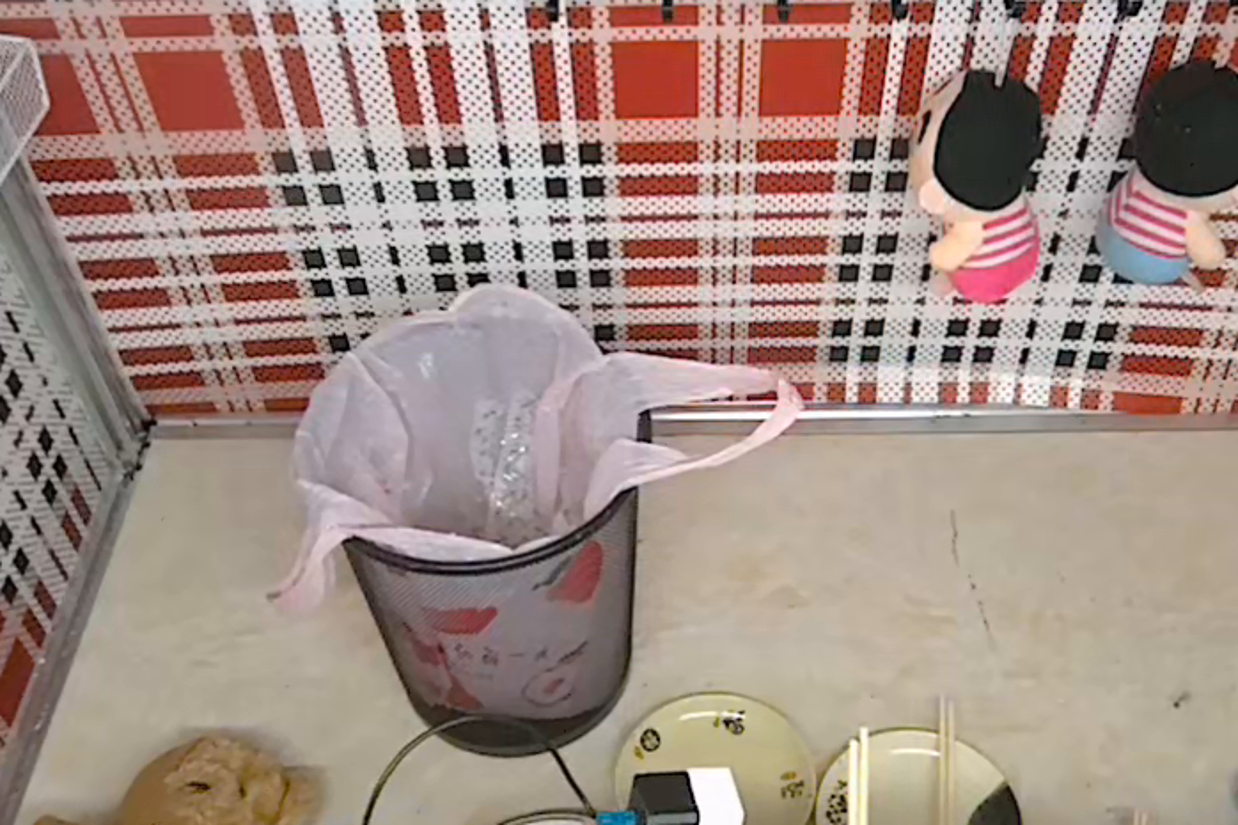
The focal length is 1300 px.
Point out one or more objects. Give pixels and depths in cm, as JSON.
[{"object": "pink plastic bin liner", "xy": [467, 424], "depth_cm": 97.7}, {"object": "black mesh trash bin", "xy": [529, 648], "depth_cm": 89.6}, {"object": "doll with pink dress", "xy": [976, 151], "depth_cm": 97.1}, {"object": "doll with striped shirt", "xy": [1201, 135], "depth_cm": 93.3}]
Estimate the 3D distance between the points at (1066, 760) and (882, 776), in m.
0.149
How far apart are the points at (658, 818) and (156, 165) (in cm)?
77.9
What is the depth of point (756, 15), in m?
0.973
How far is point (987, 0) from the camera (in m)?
0.965
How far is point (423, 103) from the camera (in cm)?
102.4
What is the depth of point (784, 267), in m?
1.168
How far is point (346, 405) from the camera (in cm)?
88.9
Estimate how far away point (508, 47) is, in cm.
98.6
